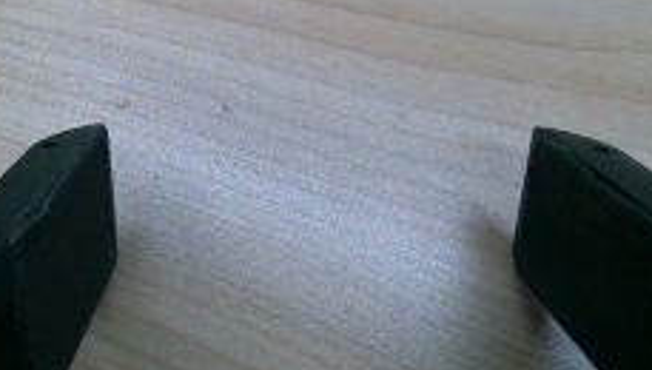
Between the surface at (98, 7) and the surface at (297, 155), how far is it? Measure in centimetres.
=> 5.4 cm.
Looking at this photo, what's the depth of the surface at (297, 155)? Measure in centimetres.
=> 11.3 cm.
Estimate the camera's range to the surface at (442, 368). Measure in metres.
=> 0.099 m.
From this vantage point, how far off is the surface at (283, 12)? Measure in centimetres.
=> 12.7 cm.
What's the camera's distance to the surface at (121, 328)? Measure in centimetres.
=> 9.7 cm.
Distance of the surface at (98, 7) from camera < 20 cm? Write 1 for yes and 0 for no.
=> 1
